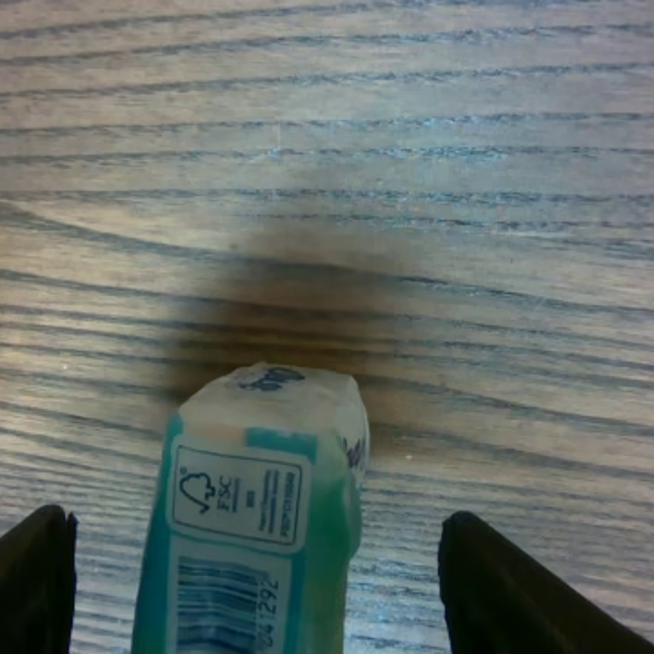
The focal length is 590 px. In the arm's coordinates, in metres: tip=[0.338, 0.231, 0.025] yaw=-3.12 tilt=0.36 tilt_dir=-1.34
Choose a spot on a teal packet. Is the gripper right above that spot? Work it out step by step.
Teal packet: pixel (255, 525)
Spot straight below the gripper: (271, 540)
Gap right in the picture ≈ -0.001 m
Gap up in the picture ≈ 0.011 m
Picture right, in the arm's axes = (cos(yaw), sin(yaw)) = (cos(-3.12), sin(-3.12)) = (-1.000, -0.022)
Picture up, in the arm's axes = (-sin(yaw), cos(yaw)) = (0.022, -1.000)
Move = gap right × picture right + gap up × picture up = -0.001 × (-1.000, -0.022) + 0.011 × (0.022, -1.000) = (0.001, -0.011) m
Goal = tip + move = (0.338, 0.231) + (0.001, -0.011) = (0.339, 0.220) m
Length of the move = √(0.001² + (-0.011)²) = 0.011 m
Lined up (within 0.02 m)? 0.011 < 0.02, so yes
